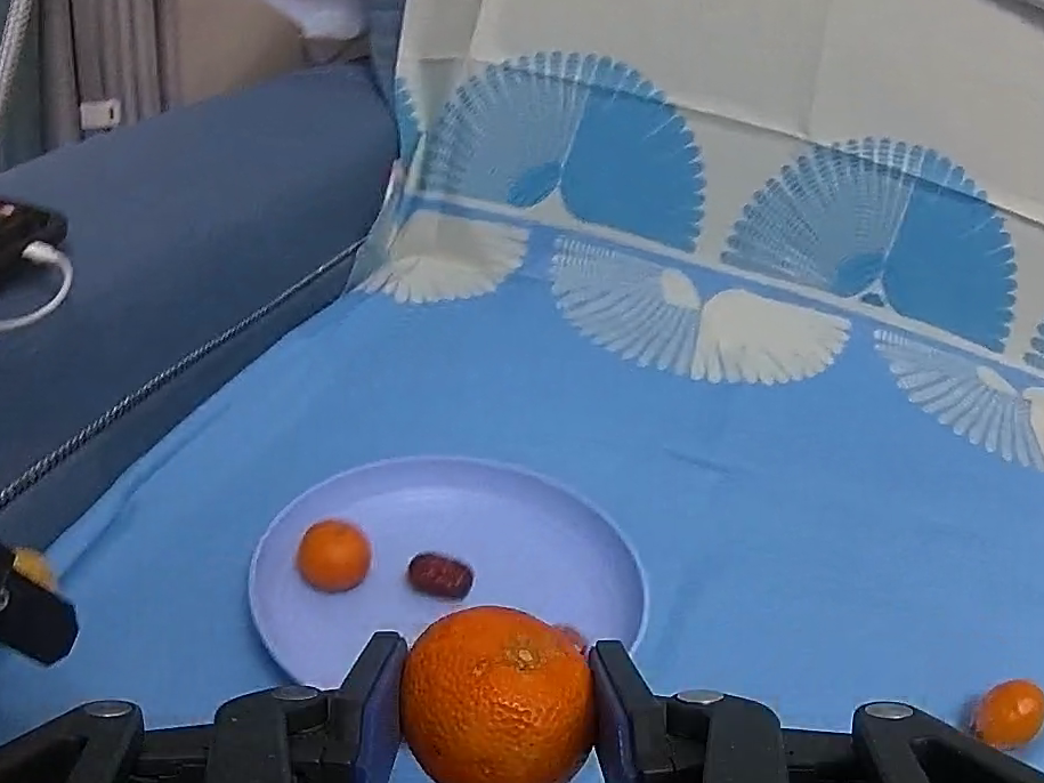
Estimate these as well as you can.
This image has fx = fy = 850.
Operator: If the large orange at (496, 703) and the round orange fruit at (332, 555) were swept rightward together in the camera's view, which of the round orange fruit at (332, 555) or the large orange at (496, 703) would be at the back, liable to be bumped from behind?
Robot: The round orange fruit.
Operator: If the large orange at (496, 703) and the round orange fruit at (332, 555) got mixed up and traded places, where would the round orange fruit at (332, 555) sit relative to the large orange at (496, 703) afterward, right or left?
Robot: Right.
